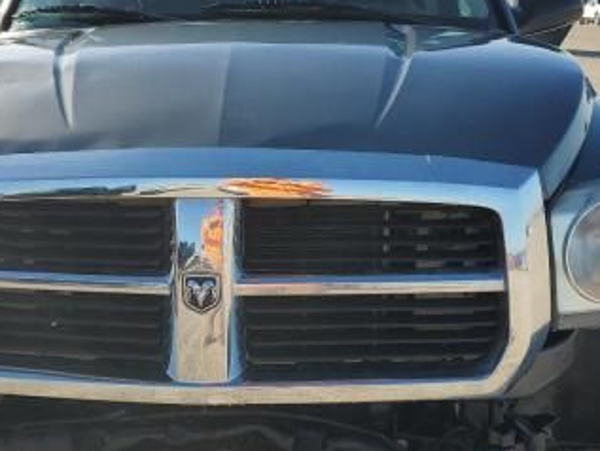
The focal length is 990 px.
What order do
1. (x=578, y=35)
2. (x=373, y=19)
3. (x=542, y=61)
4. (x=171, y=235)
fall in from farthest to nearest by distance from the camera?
1. (x=578, y=35)
2. (x=373, y=19)
3. (x=542, y=61)
4. (x=171, y=235)

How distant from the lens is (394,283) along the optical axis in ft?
6.23

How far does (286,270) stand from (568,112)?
76cm

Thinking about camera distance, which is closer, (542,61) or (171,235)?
(171,235)

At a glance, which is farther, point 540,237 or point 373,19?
point 373,19

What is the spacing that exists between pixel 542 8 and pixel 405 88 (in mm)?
1655

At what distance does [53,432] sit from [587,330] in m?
1.11

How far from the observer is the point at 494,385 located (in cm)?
194

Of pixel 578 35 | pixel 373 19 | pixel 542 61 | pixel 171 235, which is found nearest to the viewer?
pixel 171 235

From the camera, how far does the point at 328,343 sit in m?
1.95

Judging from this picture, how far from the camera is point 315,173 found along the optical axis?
184 centimetres

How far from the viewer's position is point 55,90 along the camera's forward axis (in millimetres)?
2204

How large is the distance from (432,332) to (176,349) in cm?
50

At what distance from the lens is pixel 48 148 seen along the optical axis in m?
1.93

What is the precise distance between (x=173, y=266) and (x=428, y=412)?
24.1 inches

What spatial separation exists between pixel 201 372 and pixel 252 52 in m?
0.90

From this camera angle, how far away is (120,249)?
75.0 inches

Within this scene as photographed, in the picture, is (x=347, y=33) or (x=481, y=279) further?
(x=347, y=33)

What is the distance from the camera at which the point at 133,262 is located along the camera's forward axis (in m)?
1.91

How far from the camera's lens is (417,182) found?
1.86 meters

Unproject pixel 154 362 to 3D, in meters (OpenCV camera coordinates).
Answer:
(-0.28, 0.27, 1.92)

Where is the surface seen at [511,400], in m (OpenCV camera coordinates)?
(0.43, 0.36, 2.05)

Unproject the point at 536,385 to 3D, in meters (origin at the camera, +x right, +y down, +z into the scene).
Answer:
(0.47, 0.32, 2.01)
